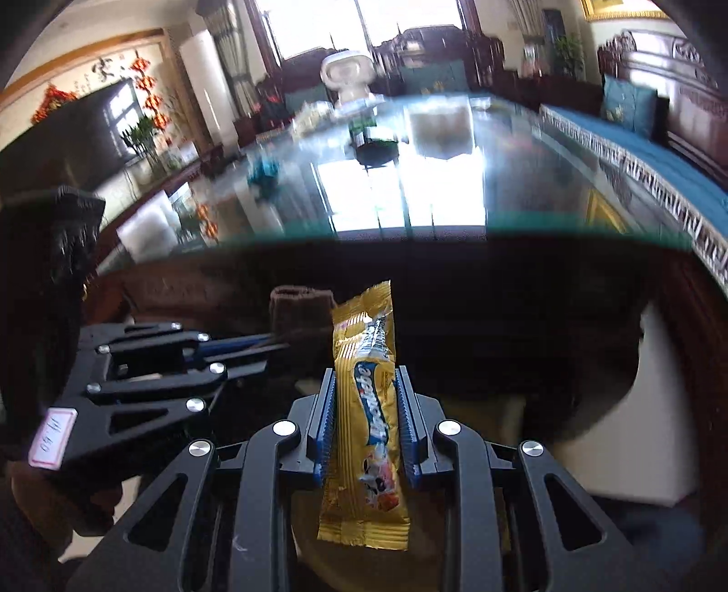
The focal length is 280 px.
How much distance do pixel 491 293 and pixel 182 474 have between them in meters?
0.262

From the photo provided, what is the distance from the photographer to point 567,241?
166mm

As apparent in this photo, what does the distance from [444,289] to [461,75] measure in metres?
2.218

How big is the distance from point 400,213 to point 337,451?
179 mm

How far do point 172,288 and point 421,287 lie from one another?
39.0 cm

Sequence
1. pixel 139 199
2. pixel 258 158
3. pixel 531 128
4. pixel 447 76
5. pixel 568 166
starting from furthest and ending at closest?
1. pixel 447 76
2. pixel 139 199
3. pixel 258 158
4. pixel 531 128
5. pixel 568 166

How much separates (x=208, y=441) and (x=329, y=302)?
103mm

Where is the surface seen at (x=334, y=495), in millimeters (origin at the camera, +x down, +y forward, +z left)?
(76, 87, 11)

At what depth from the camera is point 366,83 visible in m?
1.017

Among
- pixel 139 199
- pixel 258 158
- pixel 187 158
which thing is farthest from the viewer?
pixel 187 158

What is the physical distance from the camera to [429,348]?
0.307 meters

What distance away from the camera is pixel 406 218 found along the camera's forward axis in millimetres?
208

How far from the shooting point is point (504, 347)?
0.916 ft

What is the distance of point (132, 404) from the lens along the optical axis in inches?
2.95

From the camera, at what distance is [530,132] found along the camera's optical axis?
36.4 cm

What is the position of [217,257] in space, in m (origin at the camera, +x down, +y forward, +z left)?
(-0.043, 0.272, 0.157)

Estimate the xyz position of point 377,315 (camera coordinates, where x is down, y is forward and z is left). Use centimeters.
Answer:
(0.9, 13.7, -0.7)

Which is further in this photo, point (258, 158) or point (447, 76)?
point (447, 76)

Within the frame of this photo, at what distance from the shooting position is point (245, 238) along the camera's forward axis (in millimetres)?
252

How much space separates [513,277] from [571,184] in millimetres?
122

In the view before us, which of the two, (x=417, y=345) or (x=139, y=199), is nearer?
(x=417, y=345)

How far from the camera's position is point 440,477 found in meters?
0.063

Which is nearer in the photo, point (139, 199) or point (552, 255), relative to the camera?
point (552, 255)
